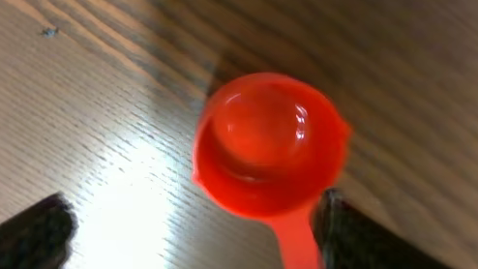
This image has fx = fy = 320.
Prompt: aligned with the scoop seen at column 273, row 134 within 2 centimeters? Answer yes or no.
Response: No.

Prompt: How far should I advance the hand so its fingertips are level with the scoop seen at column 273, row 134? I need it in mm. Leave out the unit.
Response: 68

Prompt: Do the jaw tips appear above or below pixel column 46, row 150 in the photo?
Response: Below.

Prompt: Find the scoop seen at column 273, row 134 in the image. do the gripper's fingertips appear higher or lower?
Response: Lower.

